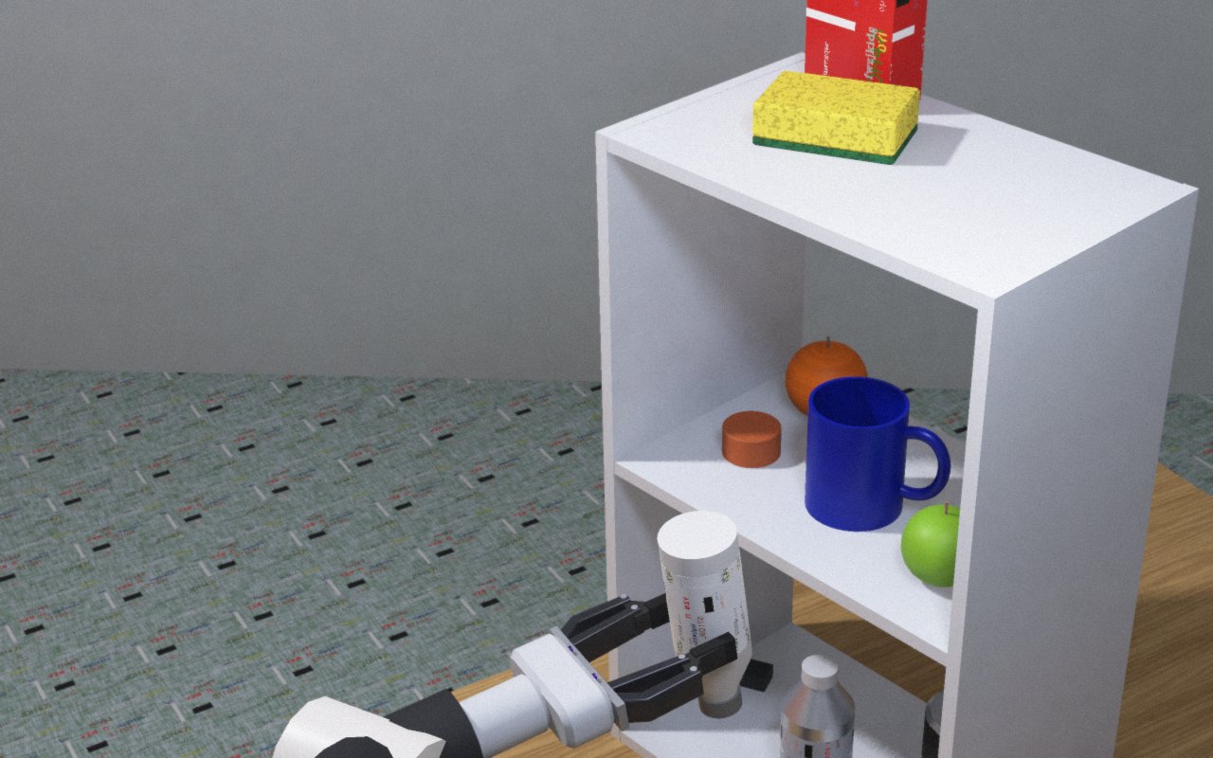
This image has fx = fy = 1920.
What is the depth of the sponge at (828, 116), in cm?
141.7
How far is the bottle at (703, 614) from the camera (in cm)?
127.2
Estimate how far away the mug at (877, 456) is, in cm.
149.5
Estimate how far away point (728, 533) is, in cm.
124.7
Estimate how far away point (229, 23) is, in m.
3.59
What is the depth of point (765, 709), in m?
1.75
